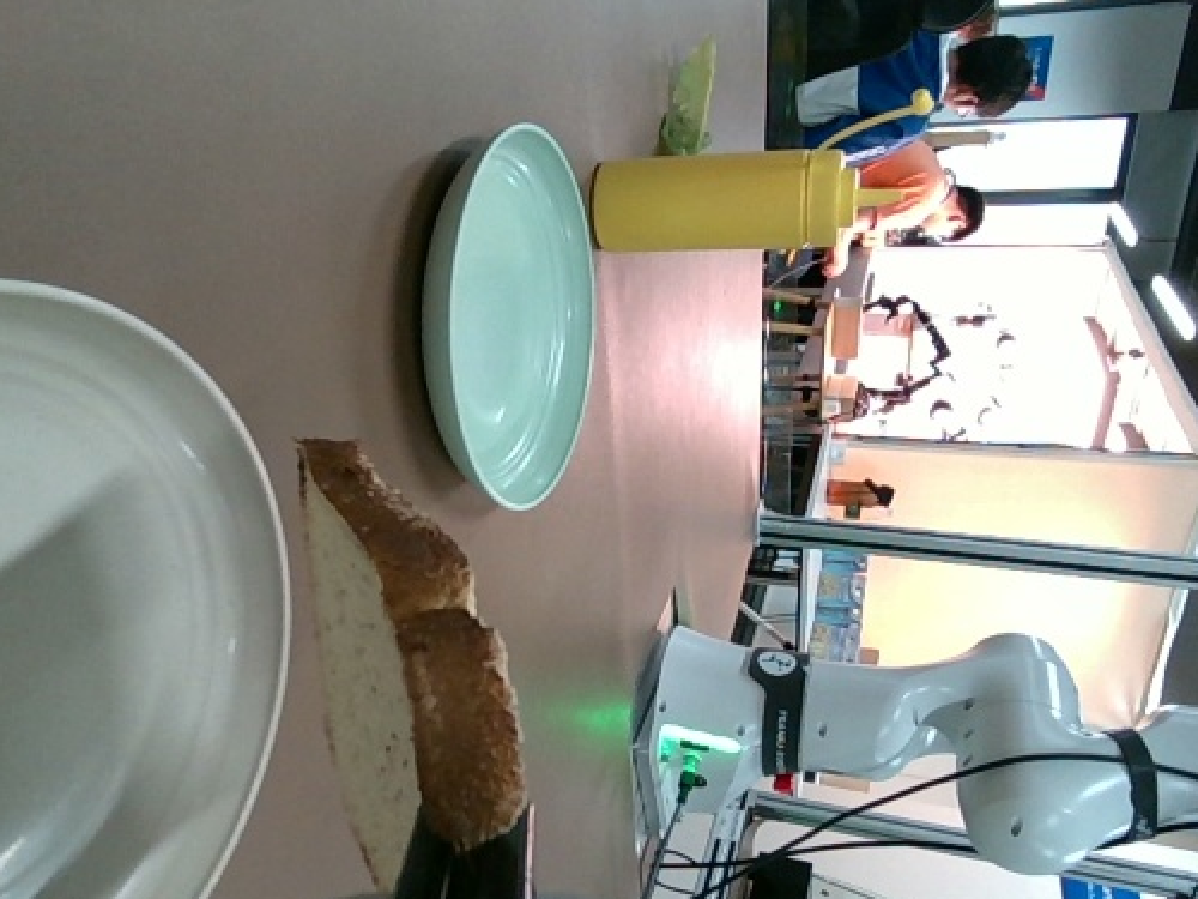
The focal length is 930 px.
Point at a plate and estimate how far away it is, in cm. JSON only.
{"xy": [509, 312], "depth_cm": 52.4}
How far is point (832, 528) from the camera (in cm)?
166.1
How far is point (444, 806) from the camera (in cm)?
13.8
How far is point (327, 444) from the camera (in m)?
0.20
